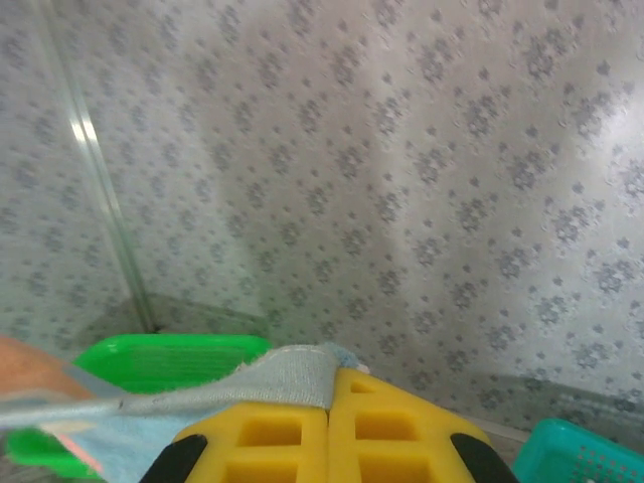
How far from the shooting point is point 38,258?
0.729 metres

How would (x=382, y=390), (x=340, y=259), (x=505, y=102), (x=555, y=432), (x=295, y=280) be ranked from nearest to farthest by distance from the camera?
(x=382, y=390) → (x=505, y=102) → (x=555, y=432) → (x=340, y=259) → (x=295, y=280)

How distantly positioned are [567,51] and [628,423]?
52.0 cm

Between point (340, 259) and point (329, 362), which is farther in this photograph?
point (340, 259)

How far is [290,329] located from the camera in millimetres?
781

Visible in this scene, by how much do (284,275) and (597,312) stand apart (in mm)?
483

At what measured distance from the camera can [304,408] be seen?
72mm

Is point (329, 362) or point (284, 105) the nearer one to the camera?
point (329, 362)

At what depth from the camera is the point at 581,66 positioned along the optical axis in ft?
1.350

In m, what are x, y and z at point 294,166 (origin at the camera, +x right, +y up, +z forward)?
(-0.045, 0.118, 0.614)

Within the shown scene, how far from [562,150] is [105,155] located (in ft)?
2.621

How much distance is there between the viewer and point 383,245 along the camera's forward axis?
60.7 cm

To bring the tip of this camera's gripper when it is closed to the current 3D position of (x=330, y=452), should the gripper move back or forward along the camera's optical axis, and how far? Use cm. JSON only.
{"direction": "back", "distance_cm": 3.4}

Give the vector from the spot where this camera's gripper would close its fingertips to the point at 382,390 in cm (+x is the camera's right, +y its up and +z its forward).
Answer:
(1.1, 0.5, -1.4)

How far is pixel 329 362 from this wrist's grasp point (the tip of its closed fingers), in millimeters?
12

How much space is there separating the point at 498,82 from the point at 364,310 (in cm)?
40.2

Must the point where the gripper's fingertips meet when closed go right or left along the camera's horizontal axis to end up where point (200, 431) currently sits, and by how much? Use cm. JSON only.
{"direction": "left", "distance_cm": 2.2}

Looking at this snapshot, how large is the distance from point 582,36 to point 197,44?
1.654ft

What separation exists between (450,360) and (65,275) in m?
0.749

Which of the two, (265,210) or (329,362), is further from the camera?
(265,210)

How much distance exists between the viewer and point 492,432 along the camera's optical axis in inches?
25.23

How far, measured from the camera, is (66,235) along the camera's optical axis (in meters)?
0.770

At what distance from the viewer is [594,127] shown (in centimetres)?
42.9

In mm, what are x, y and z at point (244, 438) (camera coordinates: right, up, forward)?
(-13, -33, 66)

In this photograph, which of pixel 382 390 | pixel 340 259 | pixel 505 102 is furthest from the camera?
pixel 340 259

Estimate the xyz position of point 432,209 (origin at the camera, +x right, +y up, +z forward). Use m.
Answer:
(0.152, 0.045, 0.550)

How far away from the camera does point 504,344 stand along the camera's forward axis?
0.592 m
